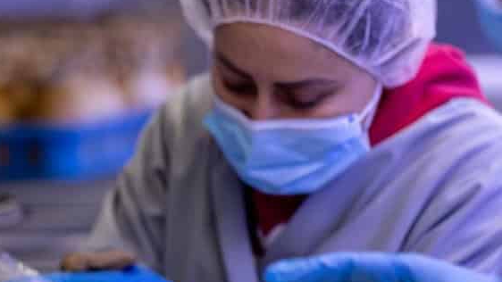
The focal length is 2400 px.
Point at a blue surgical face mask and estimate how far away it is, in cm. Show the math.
Pixel: (290, 147)
Endpoints: (220, 147), (370, 145)
Apparent span = √((370 − 220)² + (147 − 145)²) = 150 px
Physical span ≈ 14.3 cm
Depth = focal length × physical span / apparent span = 2400 × 14.3 / 150 = 228.8 cm
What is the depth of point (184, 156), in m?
2.468
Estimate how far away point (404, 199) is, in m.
2.294
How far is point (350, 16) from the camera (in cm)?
223.9
